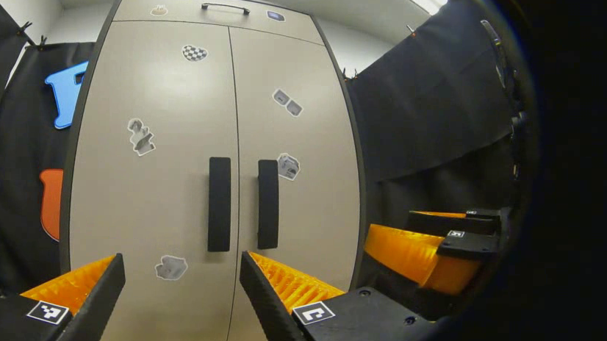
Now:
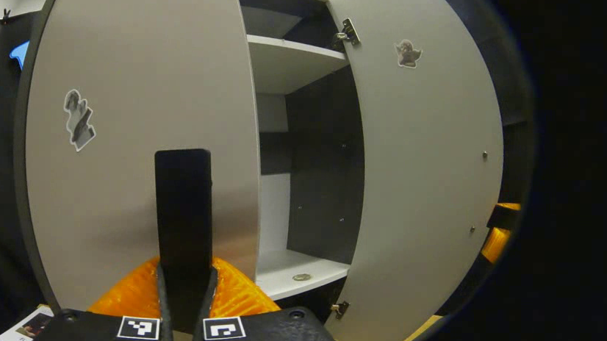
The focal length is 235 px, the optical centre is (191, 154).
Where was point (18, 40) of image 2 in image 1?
[53, 67]
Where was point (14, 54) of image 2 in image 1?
[49, 80]
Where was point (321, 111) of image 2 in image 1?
hidden
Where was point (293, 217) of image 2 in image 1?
hidden
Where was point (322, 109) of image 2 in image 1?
hidden
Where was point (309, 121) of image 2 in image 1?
hidden
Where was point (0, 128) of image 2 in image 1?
[30, 144]
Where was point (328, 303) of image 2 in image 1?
hidden
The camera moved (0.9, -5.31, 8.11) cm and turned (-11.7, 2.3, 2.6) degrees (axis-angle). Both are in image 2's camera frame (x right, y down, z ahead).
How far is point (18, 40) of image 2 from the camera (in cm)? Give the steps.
Same point in image 1: (53, 67)
Lens distortion: too large to triangulate
Depth by eye ≈ 56.8 cm
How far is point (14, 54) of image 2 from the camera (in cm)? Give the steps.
Same point in image 1: (49, 80)
Lens distortion: too large to triangulate
Depth by eye ≈ 56.1 cm
